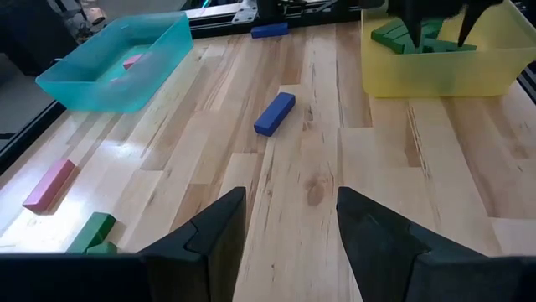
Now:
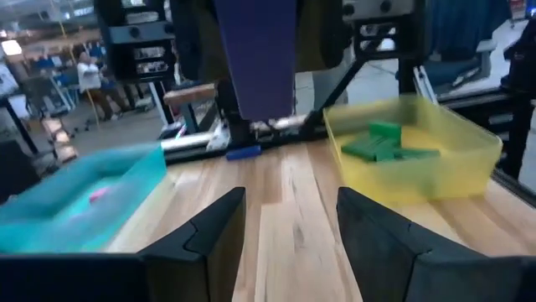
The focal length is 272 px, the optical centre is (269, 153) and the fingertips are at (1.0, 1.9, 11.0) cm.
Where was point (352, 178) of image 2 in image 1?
[371, 69]
